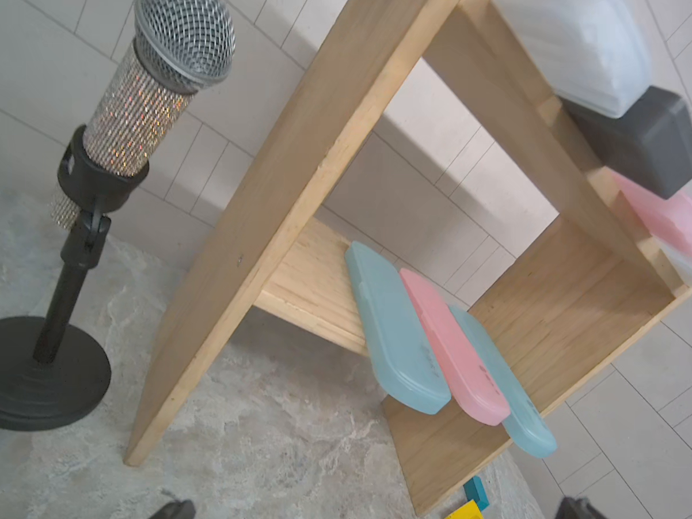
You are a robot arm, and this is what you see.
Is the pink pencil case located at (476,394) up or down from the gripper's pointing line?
down
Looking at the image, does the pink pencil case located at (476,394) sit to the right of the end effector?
yes
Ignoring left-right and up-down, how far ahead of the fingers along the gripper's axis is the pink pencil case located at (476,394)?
21.8 cm
